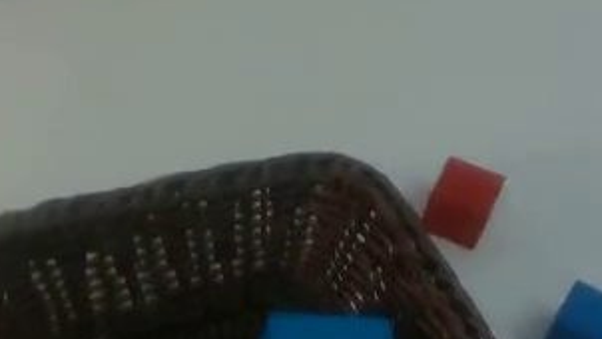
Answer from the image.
(1) With the photo rotated by two full turns, is the small blue block at (589, 328) to the left or right of the small red block at (463, 202)?
Solution: right
(2) To check whether a tray fits between them, you run a ruler from the small red block at (463, 202) toward the small blue block at (589, 328). Which way in the picture does it point, right or left?
Solution: right
(3) Working up from the photo's lower edge, would the small red block at (463, 202) be met sooner than the small blue block at (589, 328)?
Solution: no
